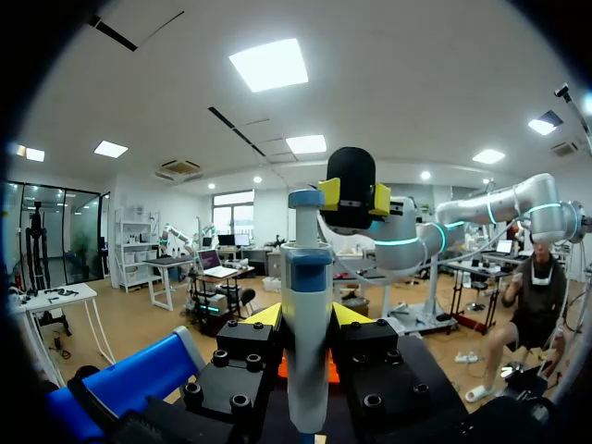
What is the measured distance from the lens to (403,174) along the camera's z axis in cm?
426.6

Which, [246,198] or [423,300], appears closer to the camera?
[423,300]

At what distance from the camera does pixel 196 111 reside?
5.714ft

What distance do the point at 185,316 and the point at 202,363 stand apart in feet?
8.906

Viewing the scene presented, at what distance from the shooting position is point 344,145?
313.0cm

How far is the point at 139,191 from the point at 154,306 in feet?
9.036

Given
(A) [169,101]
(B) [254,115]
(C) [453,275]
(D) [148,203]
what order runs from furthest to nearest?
1. (C) [453,275]
2. (D) [148,203]
3. (B) [254,115]
4. (A) [169,101]

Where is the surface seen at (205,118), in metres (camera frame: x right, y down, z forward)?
(-1.268, -1.427, 1.953)

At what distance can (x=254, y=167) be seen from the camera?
392.4 cm

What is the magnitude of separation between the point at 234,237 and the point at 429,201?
5.967 m

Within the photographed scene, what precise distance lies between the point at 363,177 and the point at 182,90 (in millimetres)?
2177

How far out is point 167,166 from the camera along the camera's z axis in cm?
311.6

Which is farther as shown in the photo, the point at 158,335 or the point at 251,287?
the point at 251,287

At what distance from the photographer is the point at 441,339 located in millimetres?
1512

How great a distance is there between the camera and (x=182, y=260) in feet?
9.076

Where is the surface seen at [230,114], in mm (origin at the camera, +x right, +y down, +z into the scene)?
(-924, -1442, 1976)

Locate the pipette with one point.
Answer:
[305, 278]

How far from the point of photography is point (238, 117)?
206.4cm
